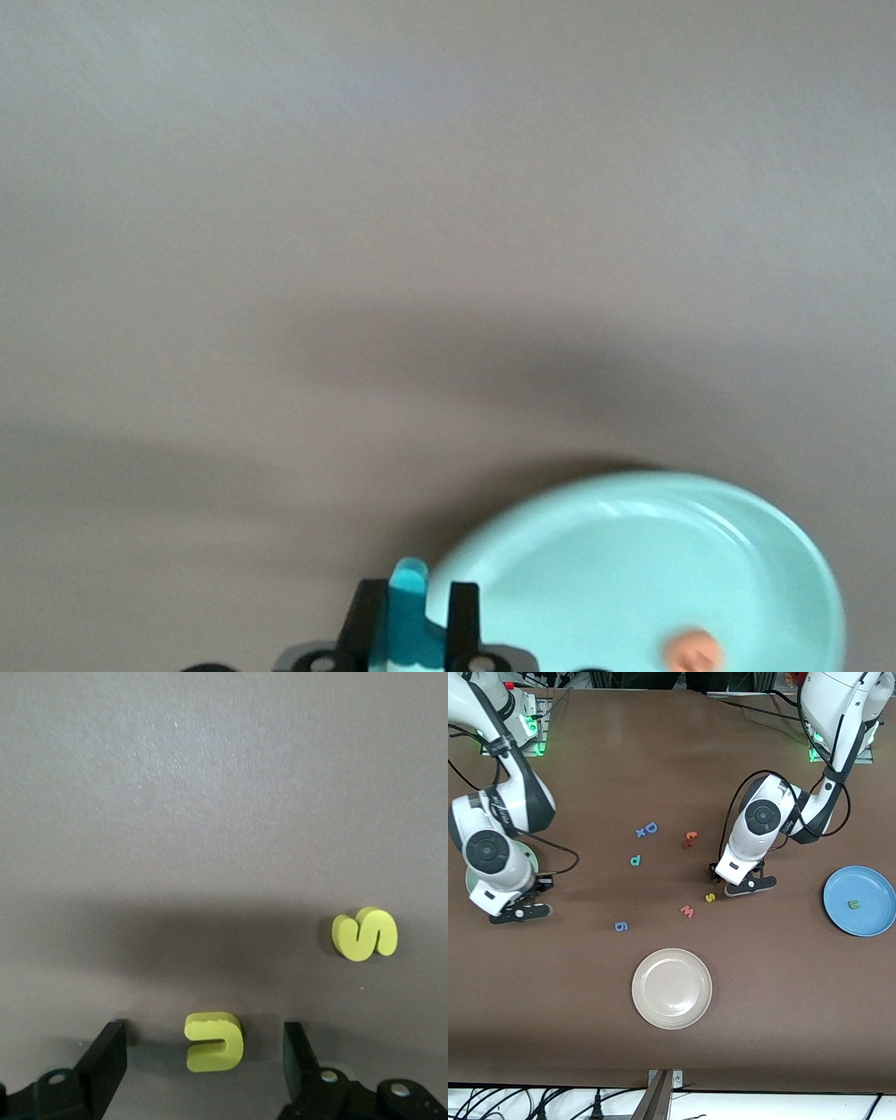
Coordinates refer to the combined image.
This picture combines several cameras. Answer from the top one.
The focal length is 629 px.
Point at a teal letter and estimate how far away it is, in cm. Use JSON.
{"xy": [410, 588], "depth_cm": 15.4}
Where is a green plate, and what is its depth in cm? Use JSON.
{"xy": [622, 560], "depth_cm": 26.8}
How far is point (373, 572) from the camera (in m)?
0.26
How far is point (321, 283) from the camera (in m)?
0.22
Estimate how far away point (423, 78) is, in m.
0.21
